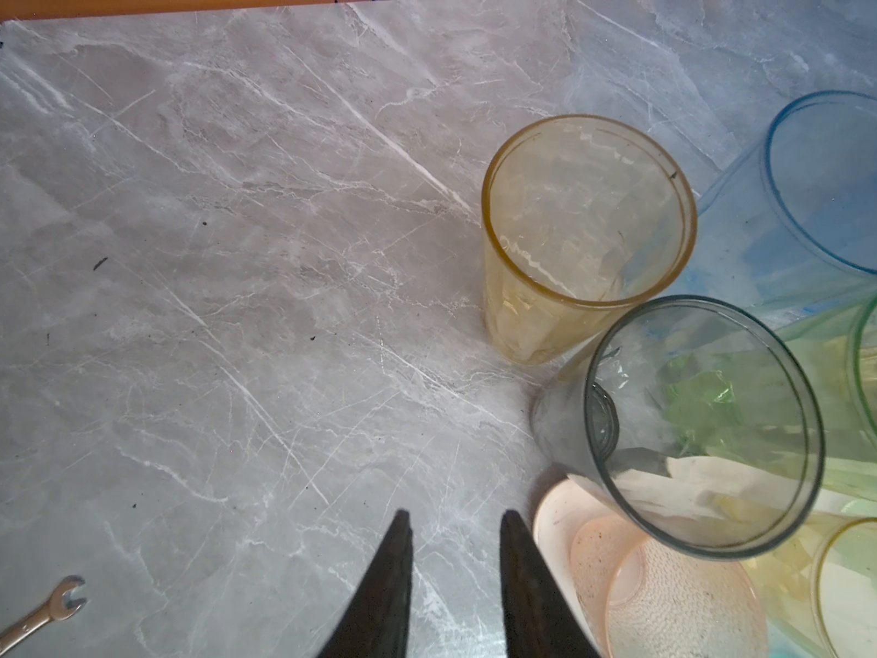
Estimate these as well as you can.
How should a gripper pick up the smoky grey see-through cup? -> Grip it gently by its sides, without squeezing hard or knocking the cups next to it.
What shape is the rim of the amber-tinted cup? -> Round, like a circle
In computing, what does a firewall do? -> It monitors network traffic and blocks connections that its rules don't allow.
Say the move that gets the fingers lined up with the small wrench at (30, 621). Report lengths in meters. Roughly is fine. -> left 0.26 m; down 0.16 m
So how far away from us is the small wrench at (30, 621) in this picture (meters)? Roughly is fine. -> 0.22 m
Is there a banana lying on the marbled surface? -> No, there is no banana on the surface.
